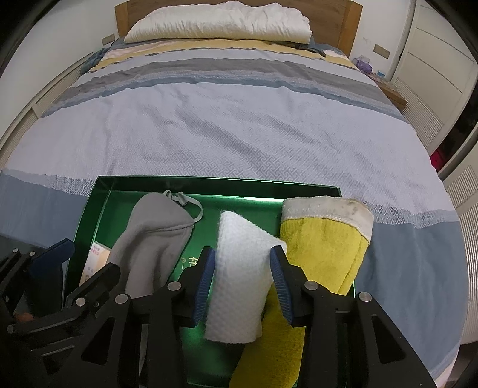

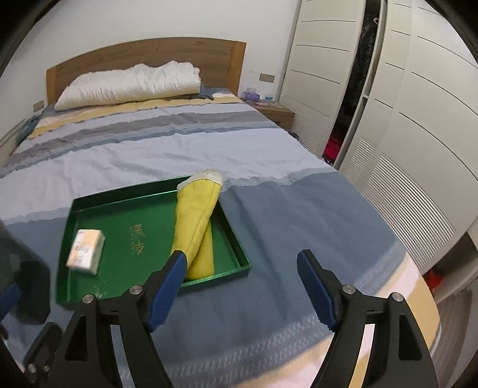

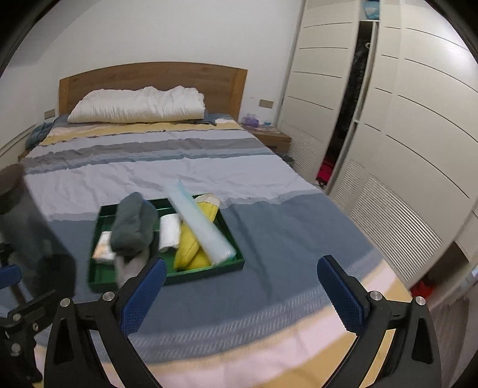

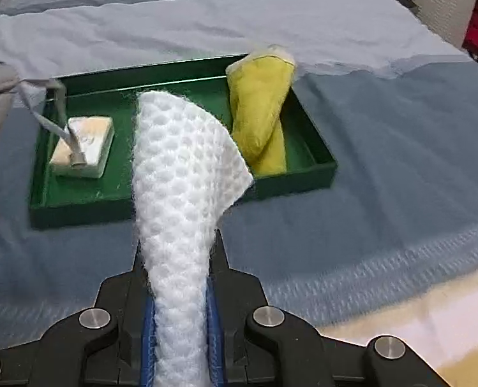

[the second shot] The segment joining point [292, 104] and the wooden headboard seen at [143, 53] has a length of 1409 mm.
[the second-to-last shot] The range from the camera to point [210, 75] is 1370 mm.
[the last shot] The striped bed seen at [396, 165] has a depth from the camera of 492 mm.
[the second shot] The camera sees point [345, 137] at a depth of 1292 mm.
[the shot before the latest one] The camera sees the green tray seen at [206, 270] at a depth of 319 mm.
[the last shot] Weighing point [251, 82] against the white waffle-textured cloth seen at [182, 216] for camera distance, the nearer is the white waffle-textured cloth seen at [182, 216].
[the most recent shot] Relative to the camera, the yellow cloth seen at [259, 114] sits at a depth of 447 mm.
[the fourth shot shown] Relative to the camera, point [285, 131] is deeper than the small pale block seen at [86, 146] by 72 mm.
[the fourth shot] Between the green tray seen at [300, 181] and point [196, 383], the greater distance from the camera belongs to the green tray seen at [300, 181].
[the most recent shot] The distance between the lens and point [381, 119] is 553 mm.
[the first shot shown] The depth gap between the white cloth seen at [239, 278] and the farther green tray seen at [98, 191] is 100 mm.
